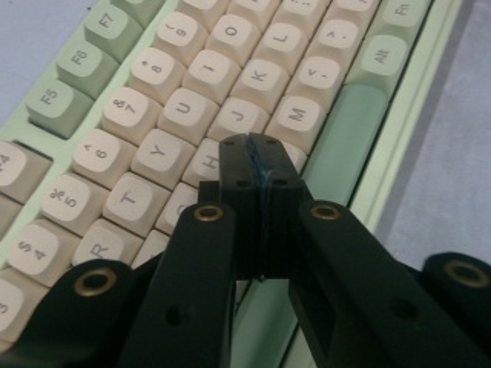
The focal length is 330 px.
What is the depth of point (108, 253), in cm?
10.6
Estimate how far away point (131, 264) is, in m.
0.108
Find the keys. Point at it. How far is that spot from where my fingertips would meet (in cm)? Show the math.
Where the fingertips would meet: at (245, 170), depth ≈ 10.8 cm
Keys: at (135, 115), depth ≈ 11.9 cm
Forward = object depth - fingertip depth = 11.9 - 10.8 = 1.1 cm
Right of the fingertips ≈ -3.9 cm
Down from the fingertips ≈ -2.0 cm
Straight-line distance = √(forward² + right² + down²) = √(1.1² + (-3.9)² + (-2.0)²) = 4.5 cm
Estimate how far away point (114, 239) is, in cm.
10.7
